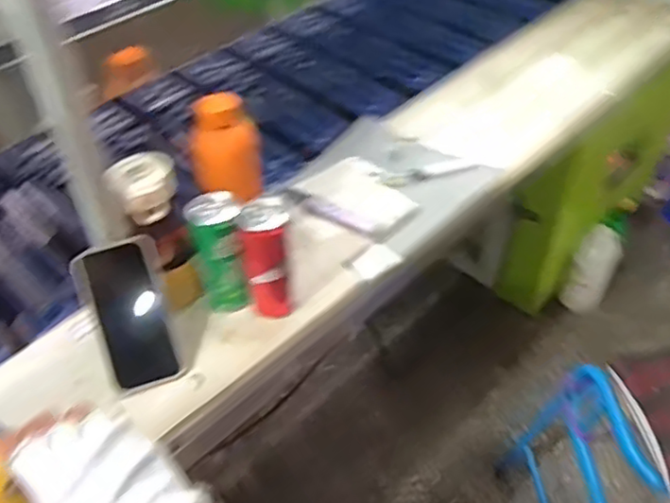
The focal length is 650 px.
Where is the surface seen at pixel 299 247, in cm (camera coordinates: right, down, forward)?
(-4.9, -0.6, 88.7)

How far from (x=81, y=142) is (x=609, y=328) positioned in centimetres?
132.4

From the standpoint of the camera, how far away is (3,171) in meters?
1.087

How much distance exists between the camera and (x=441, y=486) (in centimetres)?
138.8

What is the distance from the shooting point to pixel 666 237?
1986 millimetres

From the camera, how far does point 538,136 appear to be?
1.057m

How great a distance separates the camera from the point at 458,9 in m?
1.537

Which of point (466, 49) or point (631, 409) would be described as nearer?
point (631, 409)

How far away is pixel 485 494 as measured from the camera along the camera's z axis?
1.382 m

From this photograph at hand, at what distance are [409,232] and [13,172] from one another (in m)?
0.682

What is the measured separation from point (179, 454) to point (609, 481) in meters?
1.022

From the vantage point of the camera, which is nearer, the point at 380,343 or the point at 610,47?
the point at 610,47

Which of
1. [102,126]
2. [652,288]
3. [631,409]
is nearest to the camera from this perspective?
[631,409]

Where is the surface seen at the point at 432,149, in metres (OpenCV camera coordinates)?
(0.155, -0.162, 1.051)

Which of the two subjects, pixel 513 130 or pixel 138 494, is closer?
pixel 138 494

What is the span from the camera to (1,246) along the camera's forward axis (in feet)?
3.353

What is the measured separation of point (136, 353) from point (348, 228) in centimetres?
33.3

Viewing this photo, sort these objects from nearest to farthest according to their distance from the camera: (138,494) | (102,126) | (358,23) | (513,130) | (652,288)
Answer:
(138,494) < (513,130) < (102,126) < (358,23) < (652,288)

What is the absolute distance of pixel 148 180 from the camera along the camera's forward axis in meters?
0.707

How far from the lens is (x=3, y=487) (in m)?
0.416

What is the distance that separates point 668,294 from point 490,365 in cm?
48.1

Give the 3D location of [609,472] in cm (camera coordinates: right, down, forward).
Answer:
(56.7, 45.7, 138.3)

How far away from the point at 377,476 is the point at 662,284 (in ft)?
2.955
